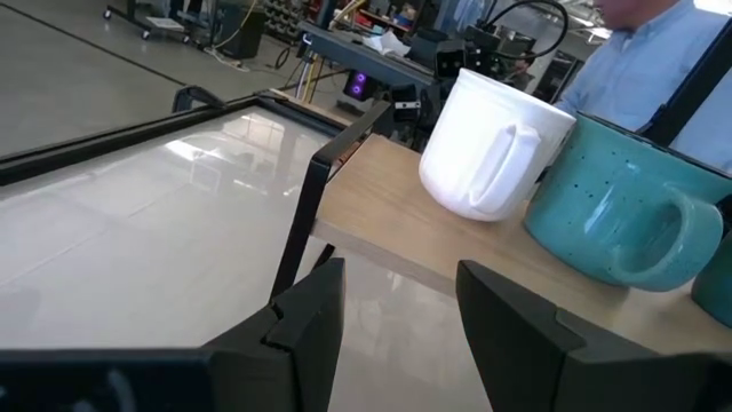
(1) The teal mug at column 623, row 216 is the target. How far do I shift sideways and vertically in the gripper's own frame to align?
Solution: right by 155 millimetres / down by 30 millimetres
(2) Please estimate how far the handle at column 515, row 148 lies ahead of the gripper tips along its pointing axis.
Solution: roughly 128 millimetres
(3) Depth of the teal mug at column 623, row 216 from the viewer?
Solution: roughly 239 millimetres
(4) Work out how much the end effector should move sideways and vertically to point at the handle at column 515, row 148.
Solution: right by 78 millimetres / up by 14 millimetres
